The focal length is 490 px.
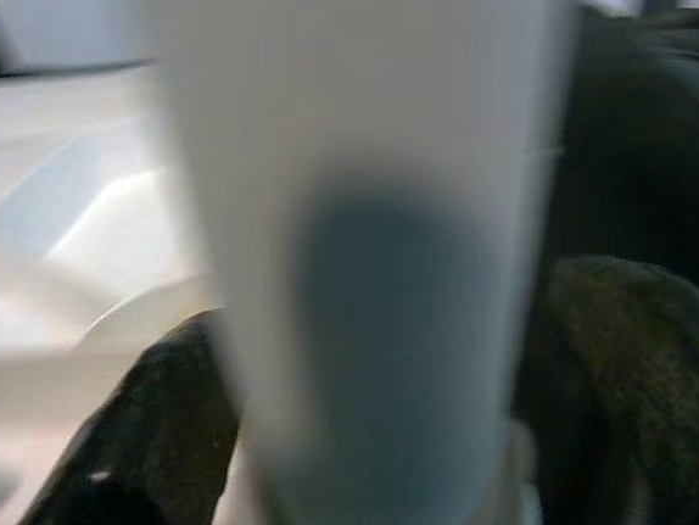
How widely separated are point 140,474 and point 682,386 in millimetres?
71

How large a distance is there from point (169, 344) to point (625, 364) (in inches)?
2.81

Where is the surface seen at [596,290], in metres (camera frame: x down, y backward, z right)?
(0.004, -0.078, 0.040)

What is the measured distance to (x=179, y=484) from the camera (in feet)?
0.223

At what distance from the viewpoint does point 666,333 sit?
0.070m

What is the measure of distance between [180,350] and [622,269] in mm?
75

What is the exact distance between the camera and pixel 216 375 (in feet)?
0.272

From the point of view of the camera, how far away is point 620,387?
74 mm

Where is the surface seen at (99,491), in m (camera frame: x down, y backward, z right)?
(0.027, -0.059, -0.030)

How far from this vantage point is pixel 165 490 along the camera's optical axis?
0.065 meters

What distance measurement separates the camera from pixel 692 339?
0.222ft

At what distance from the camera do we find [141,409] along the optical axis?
6.6 centimetres

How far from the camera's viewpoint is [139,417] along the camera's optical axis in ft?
0.213

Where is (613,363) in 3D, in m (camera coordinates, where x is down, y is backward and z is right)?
(0.015, -0.075, 0.040)

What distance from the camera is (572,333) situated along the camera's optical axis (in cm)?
7.9
